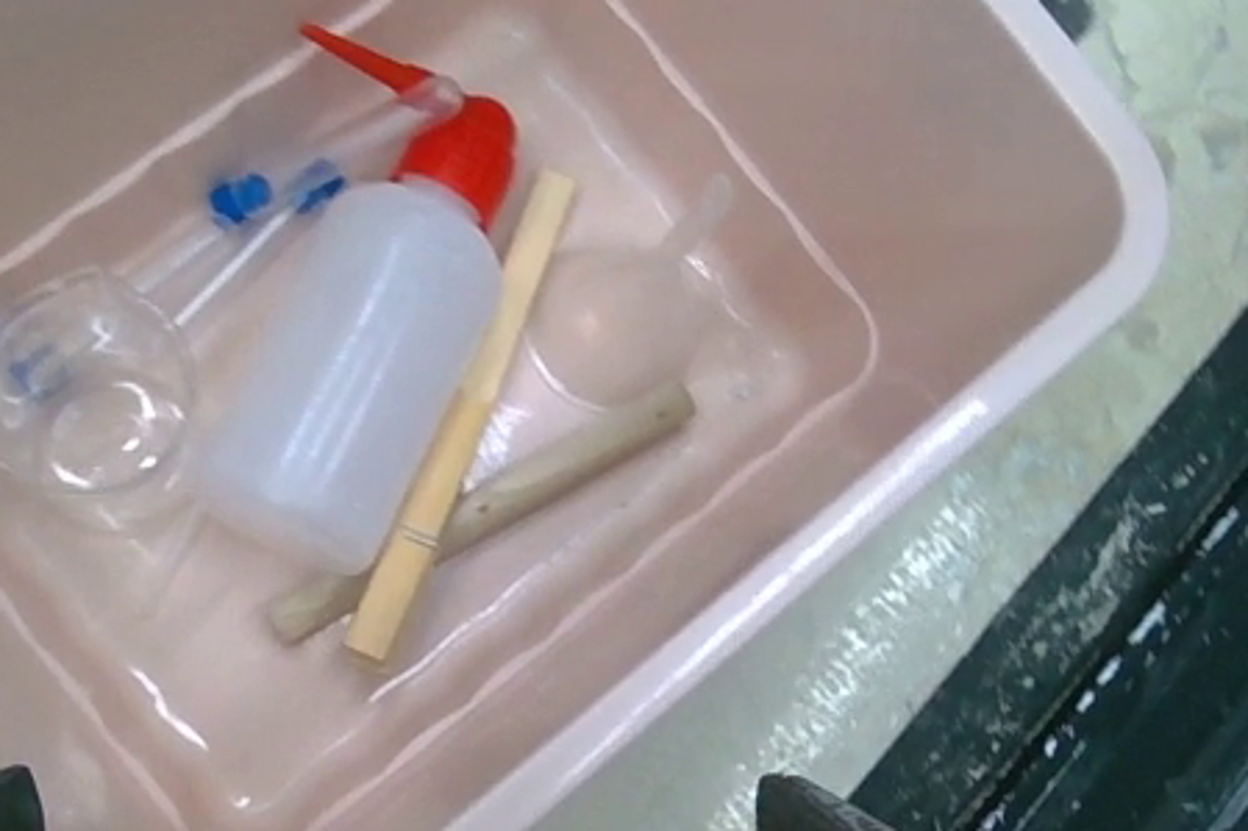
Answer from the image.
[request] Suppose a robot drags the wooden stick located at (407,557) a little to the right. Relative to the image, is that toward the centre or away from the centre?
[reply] toward the centre
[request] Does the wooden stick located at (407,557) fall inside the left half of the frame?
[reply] yes
